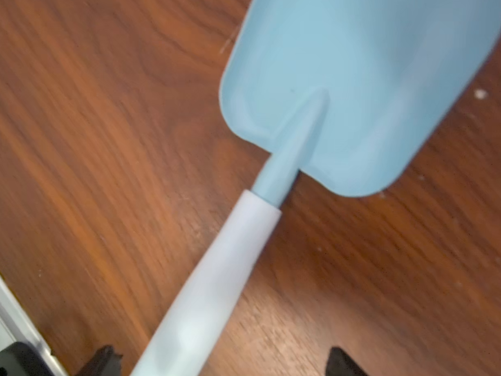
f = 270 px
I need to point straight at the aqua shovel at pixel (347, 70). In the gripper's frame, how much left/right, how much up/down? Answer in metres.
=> right by 0.050 meters / up by 0.080 meters
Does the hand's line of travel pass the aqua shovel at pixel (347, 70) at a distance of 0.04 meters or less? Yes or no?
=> no
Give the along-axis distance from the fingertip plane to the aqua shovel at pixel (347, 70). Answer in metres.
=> ~0.052 meters
